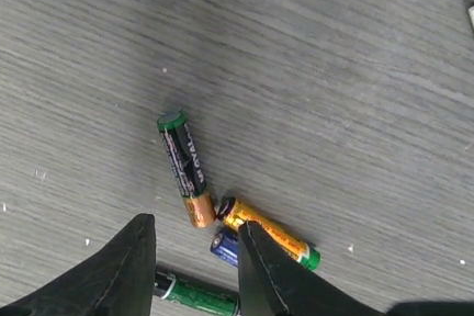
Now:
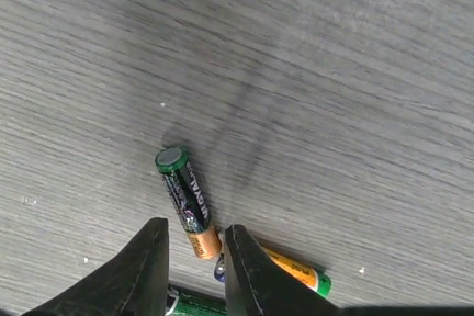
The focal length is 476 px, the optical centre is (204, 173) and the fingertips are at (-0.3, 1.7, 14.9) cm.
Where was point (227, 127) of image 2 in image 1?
[221, 92]
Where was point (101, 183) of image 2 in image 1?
[106, 153]
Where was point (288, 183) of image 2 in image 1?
[276, 150]
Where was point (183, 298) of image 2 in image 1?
[180, 282]
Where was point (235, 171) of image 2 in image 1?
[228, 138]
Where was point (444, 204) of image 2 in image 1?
[420, 170]
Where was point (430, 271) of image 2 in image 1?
[415, 248]
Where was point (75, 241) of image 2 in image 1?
[78, 220]
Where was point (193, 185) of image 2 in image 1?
[190, 147]
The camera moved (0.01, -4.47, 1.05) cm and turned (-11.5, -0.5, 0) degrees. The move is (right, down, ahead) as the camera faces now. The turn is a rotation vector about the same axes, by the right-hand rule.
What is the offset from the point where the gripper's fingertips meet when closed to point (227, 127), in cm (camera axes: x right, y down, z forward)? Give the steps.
Same point in image 1: (221, 92)
Lens distortion: small
Without the rotation = (221, 92) rotated by (11.5, 0.5, 0) degrees = (226, -11)
Disparity in y = -11 - 127 = -138 px
Pixels from centre = -11 - 173 = -184 px
Depth = (focal length * move down - pixels from centre * move ahead) / disparity = (476 * (-4.47) - (-184) * 1.05) / (-138) = (-2127.72 - (-193.2)) / (-138) = -1934.52 / (-138) = 14.0 cm
Right of the camera = (x - centre x) * depth / focal length = (227 - 204) * 14.0 / 476 = 0.7 cm
Down from the camera = (y - centre y) * depth / focal length = (127 - 173) * 14.0 / 476 = -1.4 cm
From the fingertips = (right, down, depth) - fingertips = (0.7, -1.4, 14.0) - (-0.3, 1.7, 14.9) = (1.0, -3.1, -0.9) cm
Between the fingers? no
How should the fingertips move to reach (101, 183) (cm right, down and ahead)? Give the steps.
Same point in image 1: (106, 153)
Lens distortion: small
Without the rotation = (106, 153) rotated by (11.5, 0.5, 0) degrees = (108, 55)
Disparity in y = 55 - 183 = -128 px
Pixels from centre = 55 - 173 = -118 px
Depth = (focal length * move down - pixels from centre * move ahead) / disparity = (476 * (-4.47) - (-118) * 1.05) / (-128) = (-2127.72 - (-123.9)) / (-128) = -2003.82 / (-128) = 15.7 cm
Right of the camera = (x - centre x) * depth / focal length = (101 - 204) * 15.7 / 476 = -3.4 cm
Down from the camera = (y - centre y) * depth / focal length = (183 - 173) * 15.7 / 476 = 0.3 cm
From the fingertips = (right, down, depth) - fingertips = (-3.4, 0.3, 15.7) - (-0.3, 1.7, 14.9) = (-3.1, -1.4, 0.8) cm
Between the fingers? no
